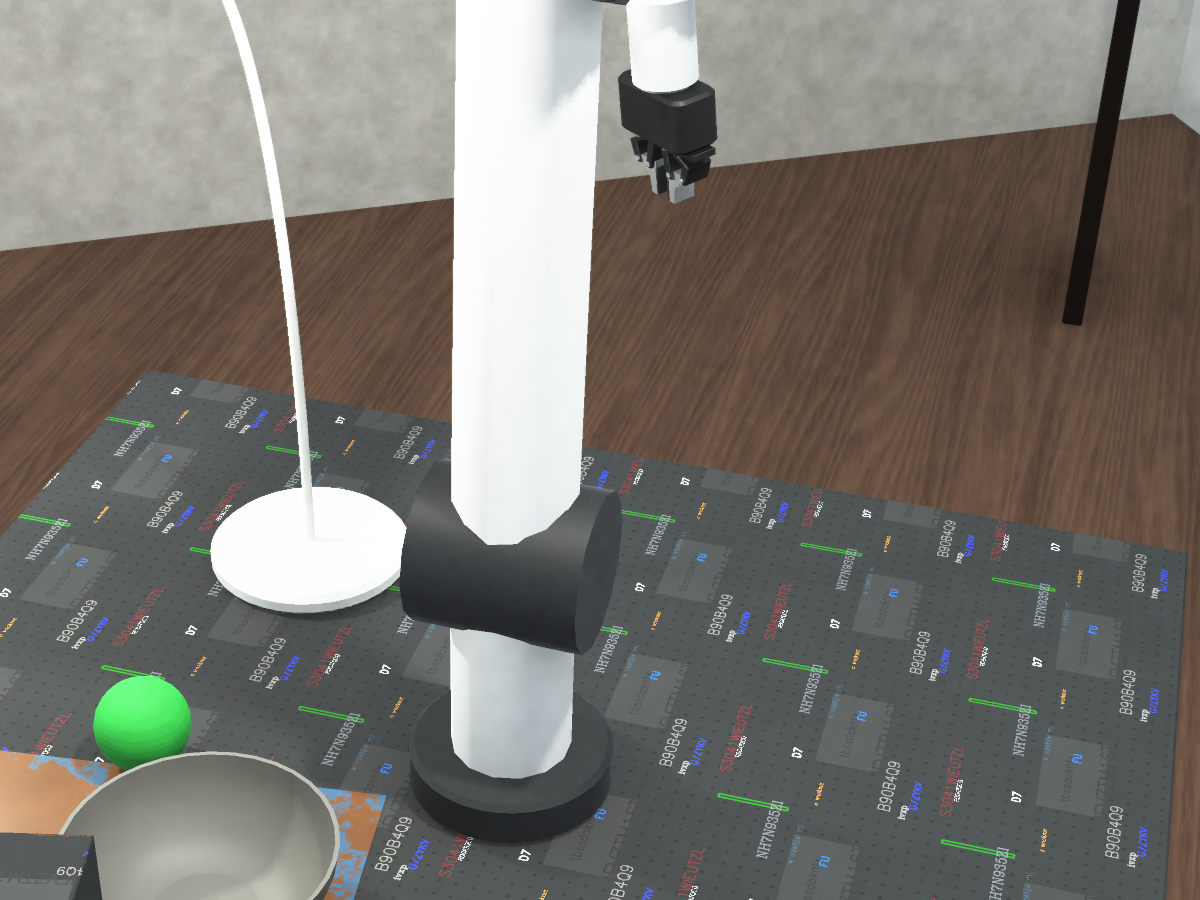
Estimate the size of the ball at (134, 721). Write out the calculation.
Physical size ≈ 6.6 cm
Edge pixels: (94, 734), (187, 706)
Size in pixels = √((187 − 94)² + (734 − 706)²) = 97 px
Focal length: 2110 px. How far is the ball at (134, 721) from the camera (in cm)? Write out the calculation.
Distance from the camera = focal length × physical size ÷ size in pixels = 2110 × 6.6 ÷ 97 = 143.6 cm
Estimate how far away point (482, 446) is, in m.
1.298
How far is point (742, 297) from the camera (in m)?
3.801
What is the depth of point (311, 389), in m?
3.494
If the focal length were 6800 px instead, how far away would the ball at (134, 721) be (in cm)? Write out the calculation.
Distance from the camera = focal length × physical size ÷ size in pixels = 6800 × 6.6 ÷ 97 = 462.7 cm
